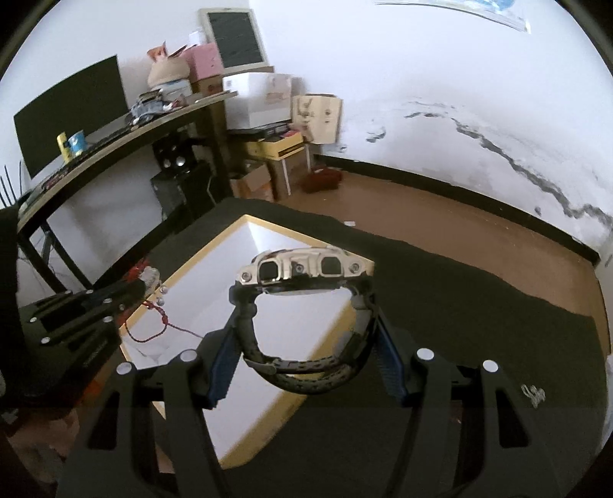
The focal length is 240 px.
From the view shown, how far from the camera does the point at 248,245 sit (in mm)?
439

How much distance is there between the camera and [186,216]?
3.622 ft

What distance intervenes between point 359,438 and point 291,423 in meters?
0.092

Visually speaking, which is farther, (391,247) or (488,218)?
(488,218)

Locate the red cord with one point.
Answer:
[161,330]

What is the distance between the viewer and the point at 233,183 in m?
1.154

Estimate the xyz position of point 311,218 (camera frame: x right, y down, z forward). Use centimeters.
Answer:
(0.8, -7.9, 56.3)

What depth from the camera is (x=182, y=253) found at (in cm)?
51.5

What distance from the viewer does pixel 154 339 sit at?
30.7 cm

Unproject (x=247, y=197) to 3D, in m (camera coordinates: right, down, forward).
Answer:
(-0.329, -0.294, 1.229)

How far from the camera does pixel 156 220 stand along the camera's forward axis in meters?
1.244

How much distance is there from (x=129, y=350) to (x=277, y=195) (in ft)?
4.341

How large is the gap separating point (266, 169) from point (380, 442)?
1.318 m

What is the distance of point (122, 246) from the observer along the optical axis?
1.091 metres

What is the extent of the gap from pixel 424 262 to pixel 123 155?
3.113 ft

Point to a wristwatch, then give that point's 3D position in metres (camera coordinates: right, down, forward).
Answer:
(306,266), at (-0.001, 0.006, 0.091)

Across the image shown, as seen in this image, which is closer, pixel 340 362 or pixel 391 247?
pixel 340 362

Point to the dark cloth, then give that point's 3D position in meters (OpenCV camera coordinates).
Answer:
(459, 306), at (0.265, 0.096, 0.340)

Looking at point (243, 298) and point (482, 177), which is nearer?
point (243, 298)

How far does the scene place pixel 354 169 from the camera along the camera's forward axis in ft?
5.371
